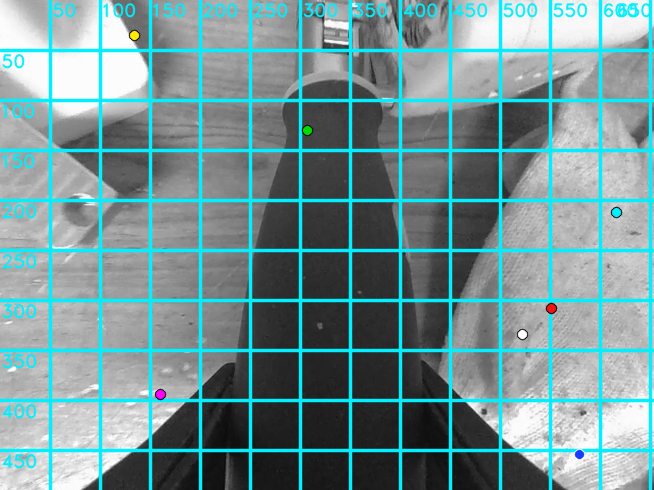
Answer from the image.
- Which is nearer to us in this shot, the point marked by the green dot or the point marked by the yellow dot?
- The point marked by the green dot
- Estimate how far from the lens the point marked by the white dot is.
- Roughly 12.0 centimetres
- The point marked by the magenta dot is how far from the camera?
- Roughly 12.1 centimetres
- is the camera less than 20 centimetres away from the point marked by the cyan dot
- Yes
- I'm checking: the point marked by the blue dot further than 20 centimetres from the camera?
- No
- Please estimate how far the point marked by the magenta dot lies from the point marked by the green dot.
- Roughly 9.2 centimetres
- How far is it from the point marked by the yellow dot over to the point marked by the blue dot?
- Roughly 20.7 centimetres
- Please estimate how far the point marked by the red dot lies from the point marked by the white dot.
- Roughly 1.9 centimetres
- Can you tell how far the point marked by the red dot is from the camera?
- Roughly 13.0 centimetres
